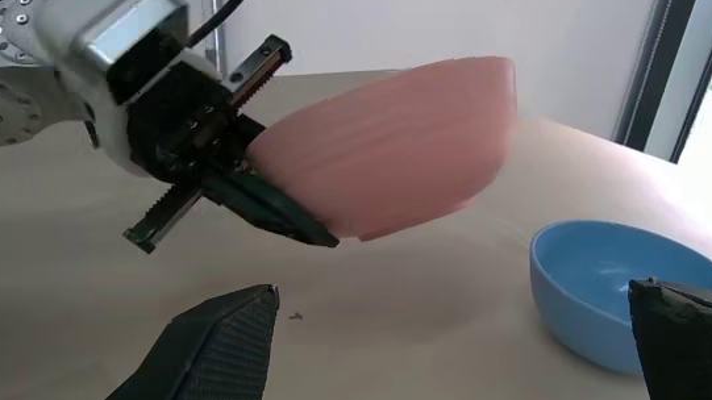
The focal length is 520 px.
Input: Give an estimate of the overall length of the pink bowl at (392, 154). Report lengths in cm.
Output: Along its longest axis, the pink bowl at (392, 154) measures 11.6 cm.
Input: For this image, determine the depth of the blue bowl at (586, 262). Report lengths in cm.
Output: The depth of the blue bowl at (586, 262) is 36.8 cm.
